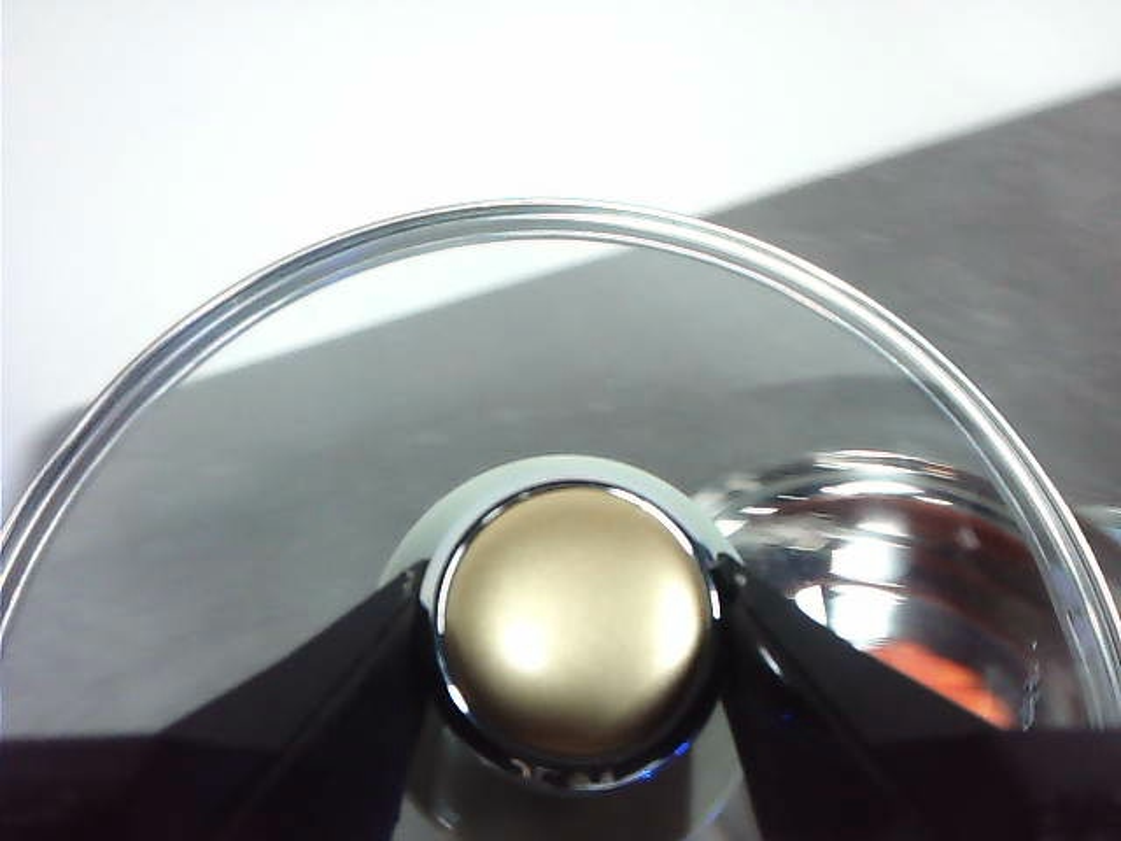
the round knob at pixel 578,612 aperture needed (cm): 3.5
